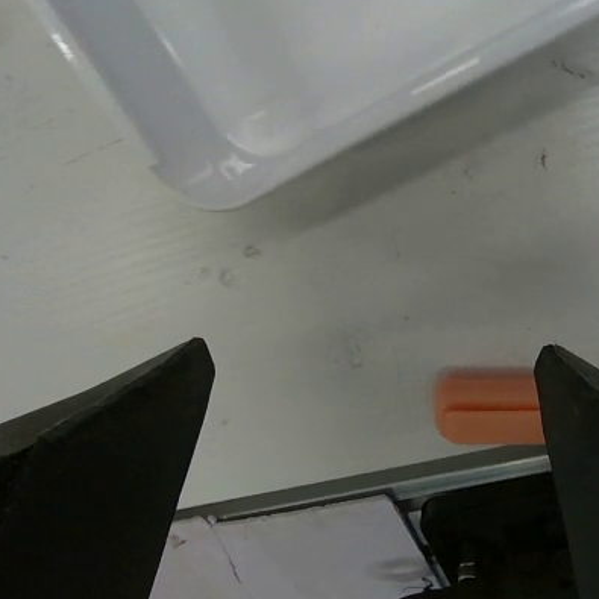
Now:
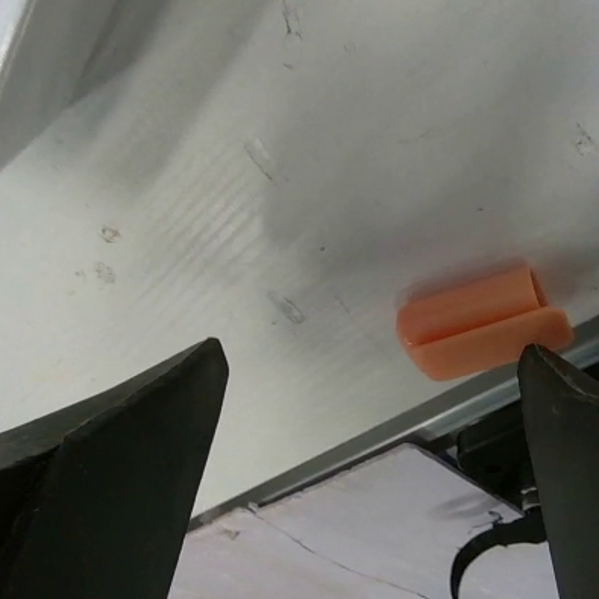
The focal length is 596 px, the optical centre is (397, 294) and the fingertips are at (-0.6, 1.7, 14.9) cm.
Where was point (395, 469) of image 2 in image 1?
[362, 516]
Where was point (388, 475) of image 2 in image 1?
[354, 520]
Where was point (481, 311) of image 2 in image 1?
[500, 400]
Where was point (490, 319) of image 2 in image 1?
[505, 407]
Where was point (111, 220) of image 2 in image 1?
[261, 243]
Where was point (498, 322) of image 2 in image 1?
[515, 411]
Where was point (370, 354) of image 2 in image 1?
[398, 408]
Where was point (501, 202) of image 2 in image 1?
[544, 329]
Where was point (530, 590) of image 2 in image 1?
out of view
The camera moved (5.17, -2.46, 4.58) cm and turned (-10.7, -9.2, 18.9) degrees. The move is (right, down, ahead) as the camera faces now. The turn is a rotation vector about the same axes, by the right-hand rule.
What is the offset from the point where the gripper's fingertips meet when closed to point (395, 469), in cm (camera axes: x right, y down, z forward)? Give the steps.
Match in image 1: (362, 516)
Lens distortion: small
With the camera's turn undone = (362, 516) rotated by (10.7, 9.2, -18.9) degrees = (509, 384)
Disparity in x = 509 - 395 = 114 px
Pixels from centre = 509 - 397 = 112 px
Depth = (focal length * move right - pixels from centre * move ahead) / disparity = (596 * 5.17 - 112 * 4.58) / 114 = (3081.32 - 512.96) / 114 = 2568.36 / 114 = 22.5 cm
Right of the camera = (x - centre x) * depth / focal length = (395 - 397) * 22.5 / 596 = -0.1 cm
Down from the camera = (y - centre y) * depth / focal length = (469 - 294) * 22.5 / 596 = 6.6 cm
From the fingertips = (right, down, depth) - fingertips = (-0.1, 6.6, 22.5) - (-0.6, 1.7, 14.9) = (0.5, 4.9, 7.6) cm
Would the fingertips close on that exact spot? no
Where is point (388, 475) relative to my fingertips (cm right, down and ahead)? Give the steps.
Match in image 1: (354, 520)
Lens distortion: small
With the camera's turn undone = (354, 520) rotated by (10.7, 9.2, -18.9) degrees = (503, 389)
Disparity in x = 503 - 388 = 115 px
Pixels from centre = 503 - 397 = 106 px
Depth = (focal length * move right - pixels from centre * move ahead) / disparity = (596 * 5.17 - 106 * 4.58) / 115 = (3081.32 - 485.48) / 115 = 2595.84 / 115 = 22.6 cm
Right of the camera = (x - centre x) * depth / focal length = (388 - 397) * 22.6 / 596 = -0.3 cm
Down from the camera = (y - centre y) * depth / focal length = (475 - 294) * 22.6 / 596 = 6.9 cm
From the fingertips = (right, down, depth) - fingertips = (-0.3, 6.9, 22.6) - (-0.6, 1.7, 14.9) = (0.3, 5.2, 7.7) cm
Would the fingertips close on that exact spot? no
